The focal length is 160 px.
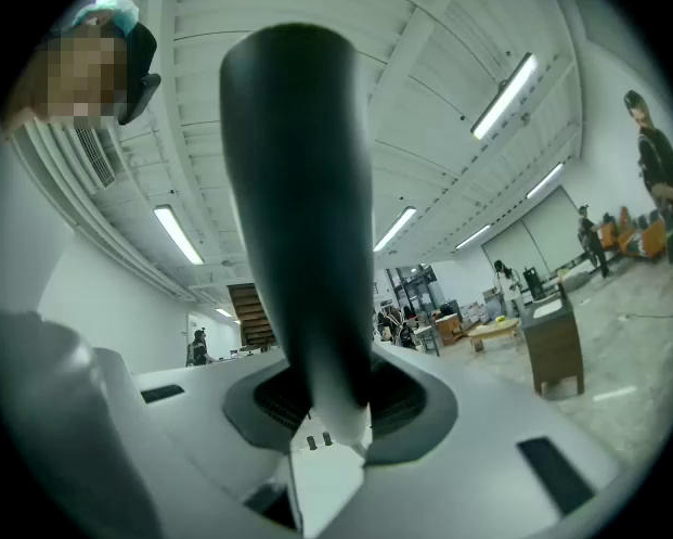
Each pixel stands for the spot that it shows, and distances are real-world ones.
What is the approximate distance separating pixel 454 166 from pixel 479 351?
3433mm

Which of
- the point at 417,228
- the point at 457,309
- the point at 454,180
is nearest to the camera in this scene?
the point at 454,180

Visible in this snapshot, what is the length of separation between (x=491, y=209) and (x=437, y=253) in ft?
7.45

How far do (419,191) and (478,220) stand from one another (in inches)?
114.63

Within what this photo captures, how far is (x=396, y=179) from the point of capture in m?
1.93

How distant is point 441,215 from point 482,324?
4016 millimetres

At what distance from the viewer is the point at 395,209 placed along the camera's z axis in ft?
8.34

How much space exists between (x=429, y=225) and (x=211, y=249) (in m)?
4.30

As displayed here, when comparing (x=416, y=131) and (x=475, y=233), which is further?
(x=475, y=233)

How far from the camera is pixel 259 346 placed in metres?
3.57

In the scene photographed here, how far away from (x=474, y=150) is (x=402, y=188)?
1.21 metres

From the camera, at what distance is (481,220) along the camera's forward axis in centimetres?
353.2

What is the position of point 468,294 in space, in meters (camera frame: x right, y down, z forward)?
(4.659, 0.911, 4.795)

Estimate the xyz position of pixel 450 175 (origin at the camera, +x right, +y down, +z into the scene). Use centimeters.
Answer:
(171.9, -142.9, 195.5)

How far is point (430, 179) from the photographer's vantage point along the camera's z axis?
6.581 ft

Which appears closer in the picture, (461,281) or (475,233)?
(475,233)

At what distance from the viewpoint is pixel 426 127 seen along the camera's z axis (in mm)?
1265

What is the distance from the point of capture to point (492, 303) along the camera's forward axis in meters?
4.04

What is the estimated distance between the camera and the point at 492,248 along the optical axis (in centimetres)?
406.9

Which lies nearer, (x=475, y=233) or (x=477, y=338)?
(x=477, y=338)

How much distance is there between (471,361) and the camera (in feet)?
7.31

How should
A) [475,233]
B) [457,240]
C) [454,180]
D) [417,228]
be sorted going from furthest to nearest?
[457,240]
[475,233]
[417,228]
[454,180]

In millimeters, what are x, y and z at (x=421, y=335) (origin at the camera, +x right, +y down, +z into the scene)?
(2015, 1600, 3513)
